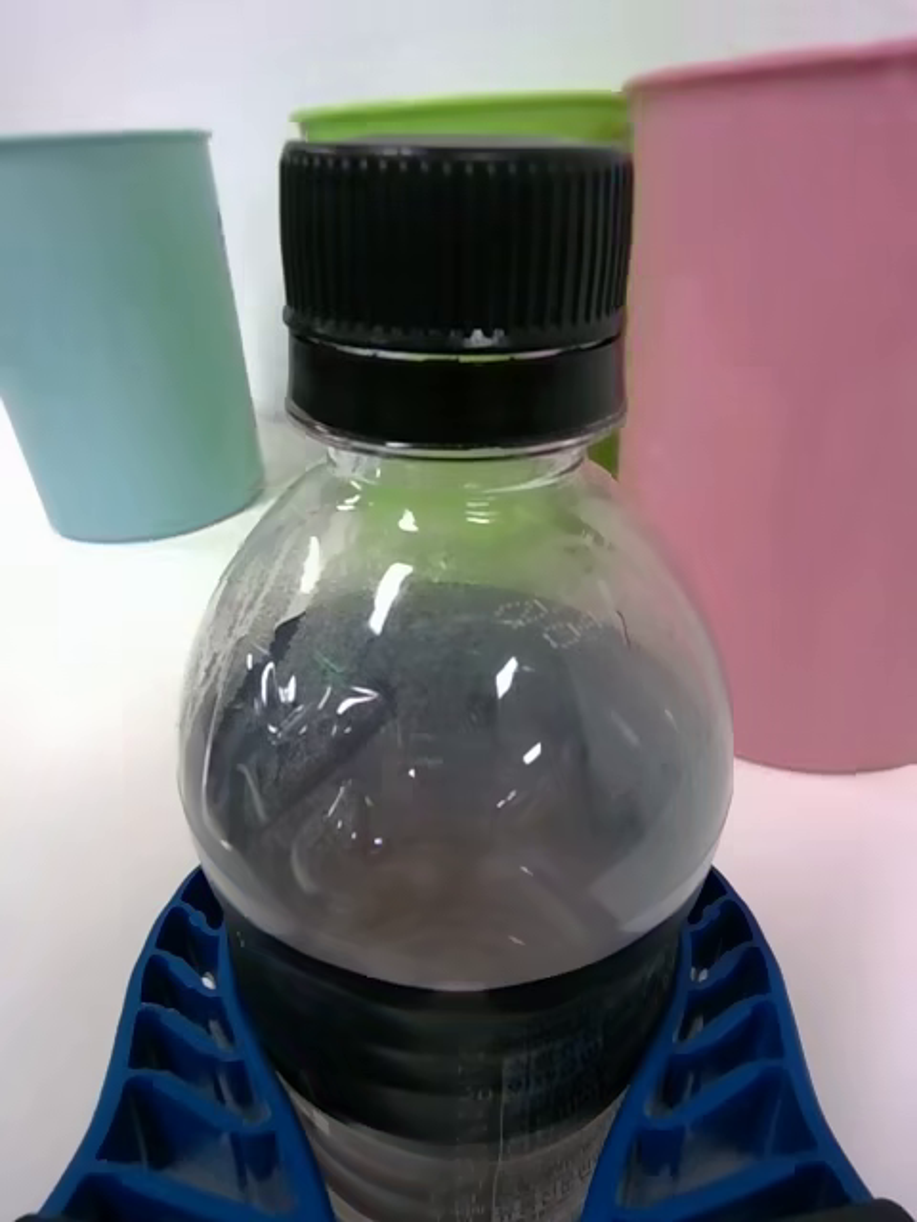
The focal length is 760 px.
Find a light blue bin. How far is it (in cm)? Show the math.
Pixel: (123, 367)
Opposite edges: (81, 134), (148, 537)
Size in the image = sqrt((148 - 81)^2 + (537 - 134)^2) = 409 px
True size: about 22.1 cm
Depth = focal length * true size / size in the image = 760 * 22.1 / 409 = 41.1 cm
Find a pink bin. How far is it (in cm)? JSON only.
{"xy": [772, 308], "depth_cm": 20.9}
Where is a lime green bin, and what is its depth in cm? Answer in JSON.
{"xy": [568, 117], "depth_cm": 27.5}
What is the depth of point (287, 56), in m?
0.49
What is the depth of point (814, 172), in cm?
18.7
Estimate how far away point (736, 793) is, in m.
0.28
